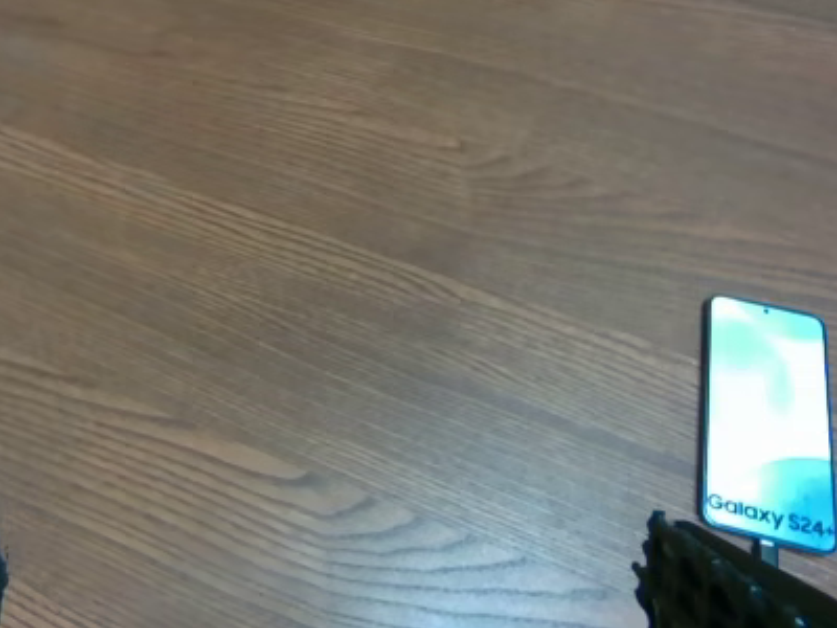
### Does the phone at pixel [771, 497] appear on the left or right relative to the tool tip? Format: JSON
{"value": "right"}

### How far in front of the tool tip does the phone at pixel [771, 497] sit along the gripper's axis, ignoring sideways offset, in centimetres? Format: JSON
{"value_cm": 23.9}

